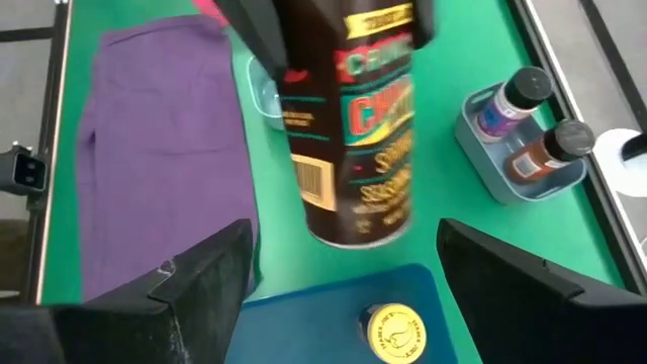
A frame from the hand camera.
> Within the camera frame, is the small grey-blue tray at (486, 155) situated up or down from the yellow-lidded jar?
up
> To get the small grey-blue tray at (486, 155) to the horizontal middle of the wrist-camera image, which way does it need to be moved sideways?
left
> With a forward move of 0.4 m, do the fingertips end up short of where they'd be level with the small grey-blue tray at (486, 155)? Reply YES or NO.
NO
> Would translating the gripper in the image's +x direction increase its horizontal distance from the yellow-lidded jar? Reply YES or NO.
NO
